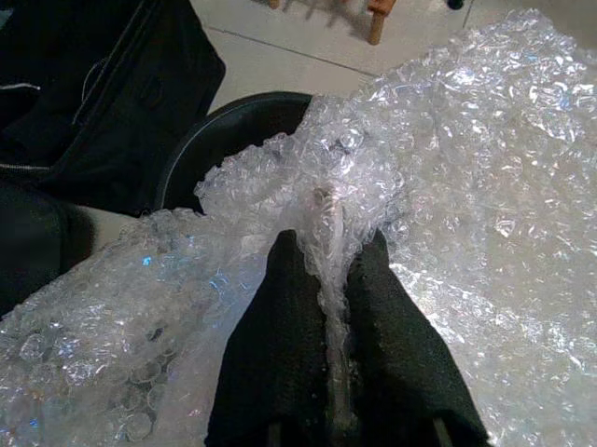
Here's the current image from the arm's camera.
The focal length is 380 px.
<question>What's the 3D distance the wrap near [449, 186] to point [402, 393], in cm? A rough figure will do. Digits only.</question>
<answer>8</answer>
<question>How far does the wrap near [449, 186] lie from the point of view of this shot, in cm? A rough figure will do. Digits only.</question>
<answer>12</answer>
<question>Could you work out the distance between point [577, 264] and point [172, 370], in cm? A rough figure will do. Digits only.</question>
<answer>13</answer>
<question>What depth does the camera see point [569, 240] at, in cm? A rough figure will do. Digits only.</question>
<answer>11</answer>
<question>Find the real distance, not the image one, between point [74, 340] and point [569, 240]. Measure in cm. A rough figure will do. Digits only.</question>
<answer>15</answer>
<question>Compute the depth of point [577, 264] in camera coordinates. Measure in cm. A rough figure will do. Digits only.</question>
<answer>11</answer>
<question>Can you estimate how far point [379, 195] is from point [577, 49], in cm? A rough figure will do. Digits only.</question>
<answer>8</answer>
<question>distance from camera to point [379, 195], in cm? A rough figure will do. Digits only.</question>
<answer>10</answer>
